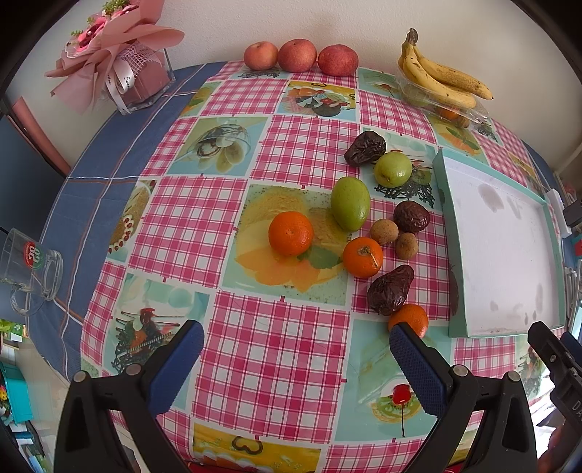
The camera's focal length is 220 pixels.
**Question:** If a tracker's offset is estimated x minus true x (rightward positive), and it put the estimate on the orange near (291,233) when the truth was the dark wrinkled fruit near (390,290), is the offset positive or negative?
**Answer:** negative

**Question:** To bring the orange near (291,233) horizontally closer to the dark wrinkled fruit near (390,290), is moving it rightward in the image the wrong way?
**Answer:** no

